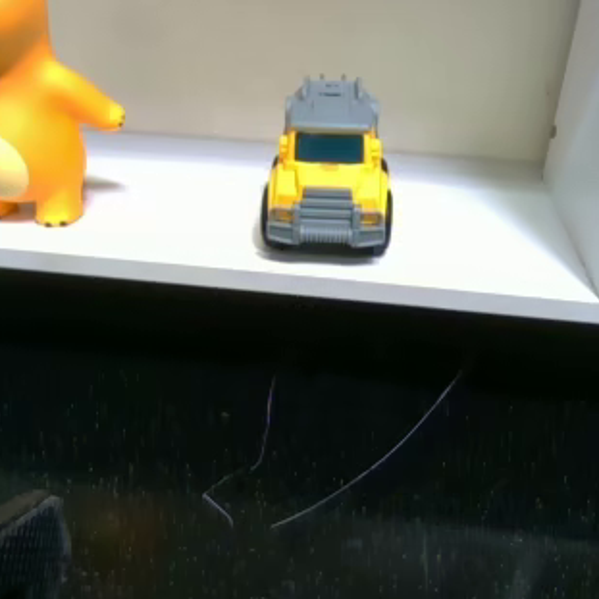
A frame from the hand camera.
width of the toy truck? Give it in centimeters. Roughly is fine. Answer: 5 cm
